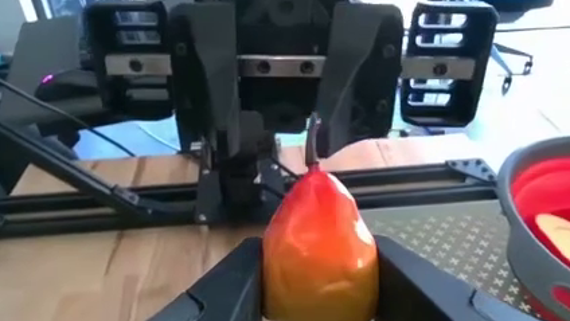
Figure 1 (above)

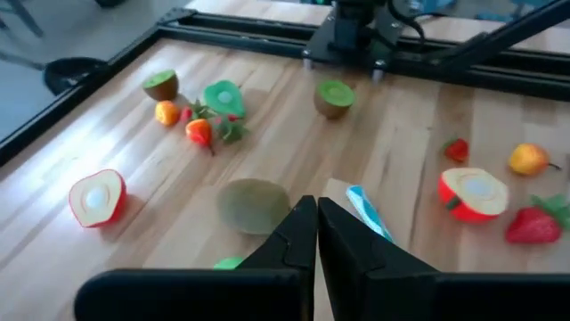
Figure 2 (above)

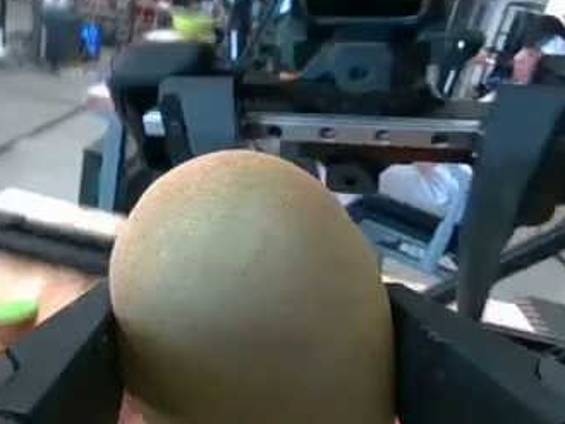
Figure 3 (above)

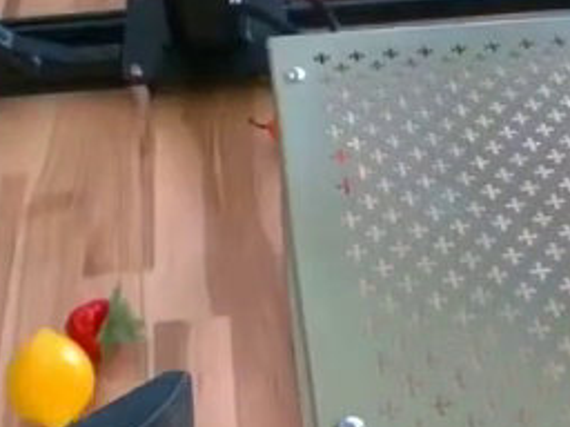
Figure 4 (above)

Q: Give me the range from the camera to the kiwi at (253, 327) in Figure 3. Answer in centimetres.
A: 8.1 cm
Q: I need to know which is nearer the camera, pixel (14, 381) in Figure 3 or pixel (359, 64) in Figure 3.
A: pixel (14, 381) in Figure 3
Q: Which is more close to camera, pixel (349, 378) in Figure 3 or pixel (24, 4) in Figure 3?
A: pixel (349, 378) in Figure 3
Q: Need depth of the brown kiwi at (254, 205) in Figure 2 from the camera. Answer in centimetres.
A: 25.9 cm
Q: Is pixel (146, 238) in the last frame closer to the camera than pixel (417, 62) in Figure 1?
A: no
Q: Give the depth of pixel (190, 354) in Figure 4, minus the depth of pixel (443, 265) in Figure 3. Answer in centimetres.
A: -171.9 cm
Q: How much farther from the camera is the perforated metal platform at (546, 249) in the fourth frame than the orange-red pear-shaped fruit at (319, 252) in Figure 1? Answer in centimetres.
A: 16.7 cm
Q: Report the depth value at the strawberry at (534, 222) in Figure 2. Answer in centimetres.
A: 23.7 cm
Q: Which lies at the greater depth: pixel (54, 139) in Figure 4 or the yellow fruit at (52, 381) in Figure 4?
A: pixel (54, 139) in Figure 4
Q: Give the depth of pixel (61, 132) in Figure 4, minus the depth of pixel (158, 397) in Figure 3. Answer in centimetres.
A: 45.3 cm
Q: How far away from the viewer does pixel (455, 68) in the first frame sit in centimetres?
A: 19.9 cm
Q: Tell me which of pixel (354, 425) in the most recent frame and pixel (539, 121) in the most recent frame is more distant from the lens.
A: pixel (539, 121) in the most recent frame
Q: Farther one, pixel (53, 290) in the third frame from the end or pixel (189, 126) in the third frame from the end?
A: pixel (189, 126) in the third frame from the end
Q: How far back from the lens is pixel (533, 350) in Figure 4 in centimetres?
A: 22.8 cm
